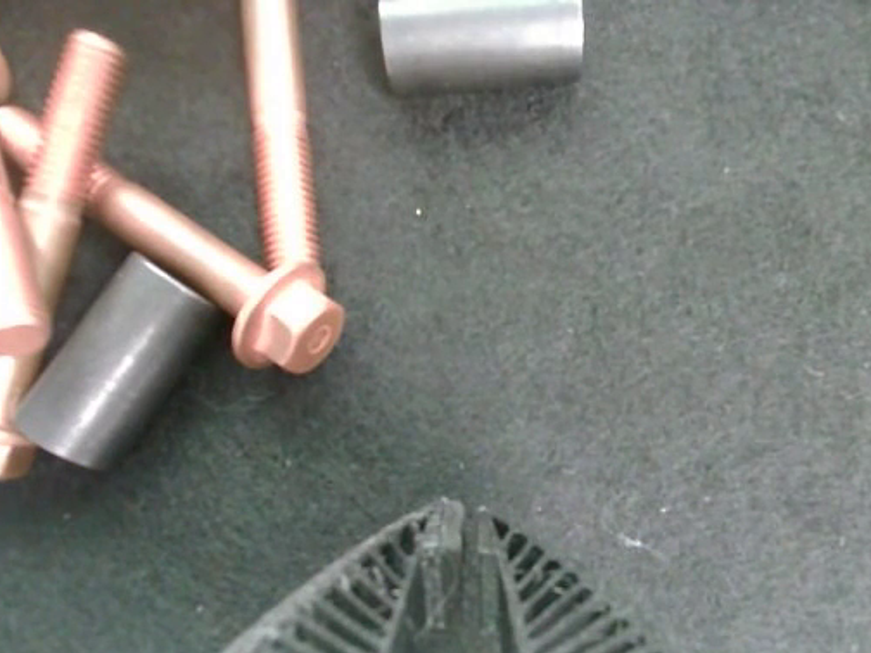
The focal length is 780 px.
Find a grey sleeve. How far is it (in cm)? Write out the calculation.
Pixel: (477, 44)
Endpoints: (381, 46), (583, 46)
Apparent size = 583 - 381 = 202 px
Physical size ≈ 4.2 cm
Depth = focal length · physical size / apparent size = 780 · 4.2 / 202 = 16.2 cm
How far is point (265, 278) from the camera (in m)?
0.153
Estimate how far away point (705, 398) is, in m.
0.168
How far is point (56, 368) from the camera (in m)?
0.150
